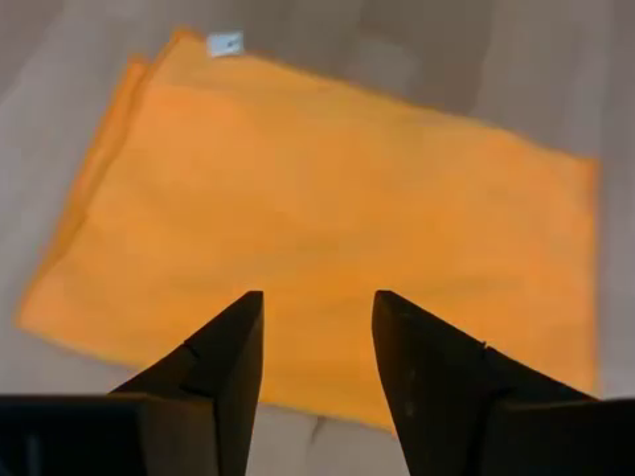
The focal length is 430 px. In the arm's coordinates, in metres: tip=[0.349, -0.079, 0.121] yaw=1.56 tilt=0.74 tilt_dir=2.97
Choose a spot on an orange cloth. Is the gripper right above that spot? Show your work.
Orange cloth: pixel (273, 183)
Where the gripper would land: (265, 367)
Gap right in the image: about 0.004 m
Gap up in the image: about 0.105 m
Image right, in the arm's axes = (cos(yaw), sin(yaw)) = (cos(1.56), sin(1.56)) = (0.011, 1.000)
Image up, in the arm's axes = (-sin(yaw), cos(yaw)) = (-1.000, 0.011)
Move = gap right * image right + gap up * image up = 0.004 * (0.011, 1.000) + 0.105 * (-1.000, 0.011) = (-0.105, 0.005) m
New position = tip + move = (0.349, -0.079) + (-0.105, 0.005) = (0.244, -0.074) m
Distance to move = sqrt((-0.105)^2 + 0.005^2) = 0.105 m
Lined up (within 0.02 m)? 0.105 >= 0.02, so no
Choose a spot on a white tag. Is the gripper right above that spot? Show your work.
White tag: pixel (224, 41)
Where the gripper would land: (265, 367)
Gap right in the image: about -0.030 m
Gap up in the image: about 0.208 m
Image right, in the arm's axes = (cos(yaw), sin(yaw)) = (cos(1.56), sin(1.56)) = (0.011, 1.000)
Image up, in the arm's axes = (-sin(yaw), cos(yaw)) = (-1.000, 0.011)
Move = gap right * image right + gap up * image up = -0.030 * (0.011, 1.000) + 0.208 * (-1.000, 0.011) = (-0.208, -0.028) m
New position = tip + move = (0.349, -0.079) + (-0.208, -0.028) = (0.141, -0.107) m
Distance to move = sqrt((-0.208)^2 + (-0.028)^2) = 0.210 m
Lined up (within 0.02 m)? 0.210 >= 0.02, so no
